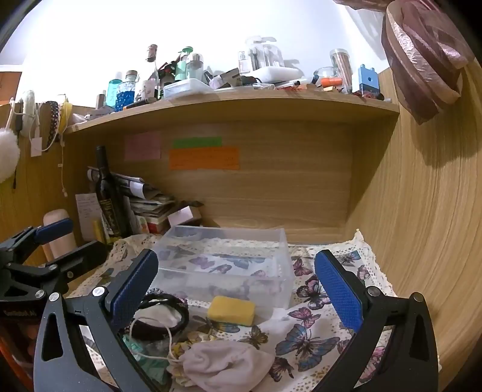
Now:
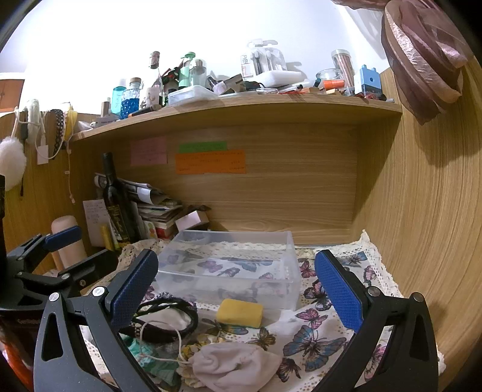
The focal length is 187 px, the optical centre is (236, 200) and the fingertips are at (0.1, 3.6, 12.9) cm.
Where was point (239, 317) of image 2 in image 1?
[231, 315]
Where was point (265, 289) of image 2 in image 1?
[257, 286]
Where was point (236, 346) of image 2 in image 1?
[227, 344]
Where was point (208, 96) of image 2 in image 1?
[203, 90]
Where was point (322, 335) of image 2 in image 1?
[315, 334]
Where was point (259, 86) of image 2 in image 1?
[255, 81]
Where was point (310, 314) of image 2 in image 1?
[302, 313]
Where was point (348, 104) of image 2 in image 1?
[345, 102]
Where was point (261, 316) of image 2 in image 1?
[253, 314]
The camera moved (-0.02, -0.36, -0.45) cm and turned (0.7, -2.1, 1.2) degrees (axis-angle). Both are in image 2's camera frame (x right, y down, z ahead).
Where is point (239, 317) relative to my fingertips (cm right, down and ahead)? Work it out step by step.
In image 1: (231, 315)
Lens distortion: too large to triangulate
Depth by eye ≈ 23.2 cm
Right of the camera ≈ 0.5 cm
Down from the camera ≈ 17.1 cm
From the fingertips = (right, down, depth) - fingertips = (0.5, 17.1, 23.2) - (0.1, 3.6, 12.9) = (0.4, 13.5, 10.3) cm
Would closing now pinch that exact spot? no
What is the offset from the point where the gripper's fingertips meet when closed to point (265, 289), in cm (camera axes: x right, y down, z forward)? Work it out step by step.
In image 1: (257, 286)
Lens distortion: small
With the camera's turn undone = (257, 286) rotated by (-0.7, 2.1, -1.2) degrees = (266, 289)
Disparity in x = 266 - 265 = 1 px, too small to triangulate
Depth by eye ≈ 25.8 cm
Right of the camera ≈ 4.4 cm
Down from the camera ≈ 13.5 cm
From the fingertips = (right, down, depth) - fingertips = (4.4, 13.5, 25.8) - (0.1, 3.6, 12.9) = (4.3, 9.9, 12.9) cm
Would closing now pinch that exact spot? no
